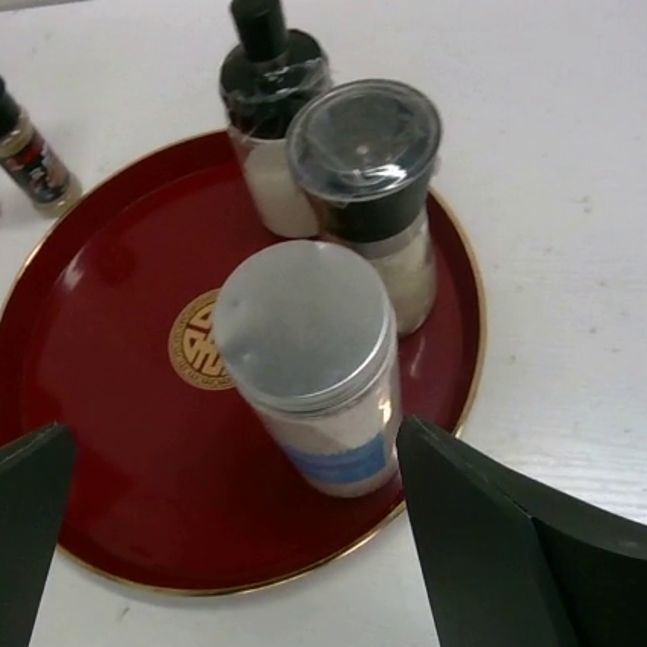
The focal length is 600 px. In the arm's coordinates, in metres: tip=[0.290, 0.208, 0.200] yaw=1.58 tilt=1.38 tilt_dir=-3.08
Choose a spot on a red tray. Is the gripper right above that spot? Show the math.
Red tray: pixel (188, 504)
Where the gripper would land: (333, 549)
Offset right in the picture ≈ -0.082 m
Offset up in the picture ≈ 0.033 m
Picture right, in the arm's axes = (cos(yaw), sin(yaw)) = (cos(1.58), sin(1.58)) = (-0.009, 1.000)
Picture up, in the arm's axes = (-sin(yaw), cos(yaw)) = (-1.000, -0.009)
Move = offset right × picture right + offset up × picture up = -0.082 × (-0.009, 1.000) + 0.033 × (-1.000, -0.009) = (-0.032, -0.082) m
Target = tip + move = (0.290, 0.208) + (-0.032, -0.082) = (0.258, 0.126) m
Distance to move = √((-0.032)² + (-0.082)²) = 0.088 m
Lined up (within 0.02 m)? 0.088 ≥ 0.02, so no
